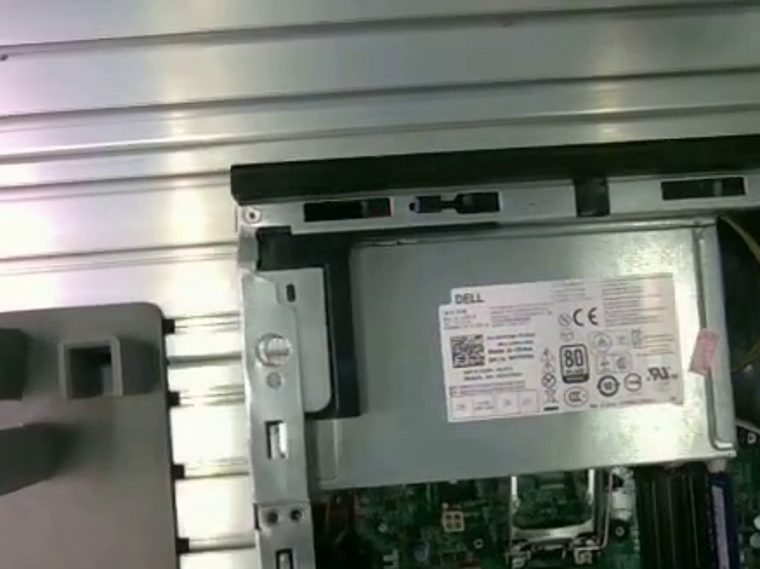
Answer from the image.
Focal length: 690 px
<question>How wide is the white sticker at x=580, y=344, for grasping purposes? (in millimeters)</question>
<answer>42mm</answer>
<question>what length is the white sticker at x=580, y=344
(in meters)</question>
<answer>0.076m</answer>
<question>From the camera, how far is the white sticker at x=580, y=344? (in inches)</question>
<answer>8.7in</answer>
